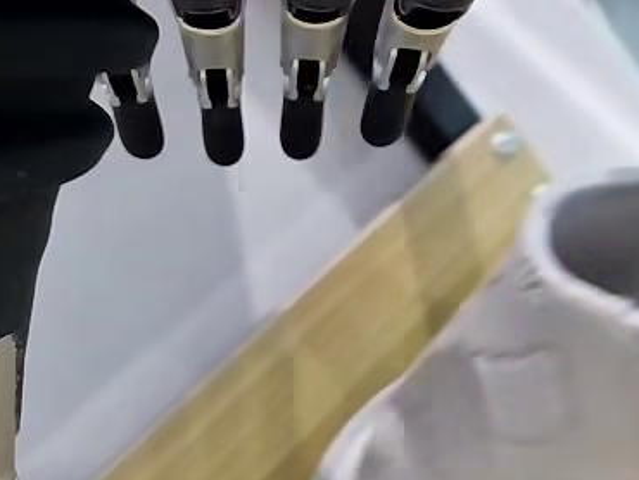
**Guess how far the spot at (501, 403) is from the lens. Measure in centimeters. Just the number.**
12.8

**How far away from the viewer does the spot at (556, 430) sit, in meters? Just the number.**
0.123

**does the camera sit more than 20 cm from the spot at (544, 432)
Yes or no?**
No.

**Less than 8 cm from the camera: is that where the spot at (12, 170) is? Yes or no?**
Yes.

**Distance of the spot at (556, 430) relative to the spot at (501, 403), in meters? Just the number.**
0.012

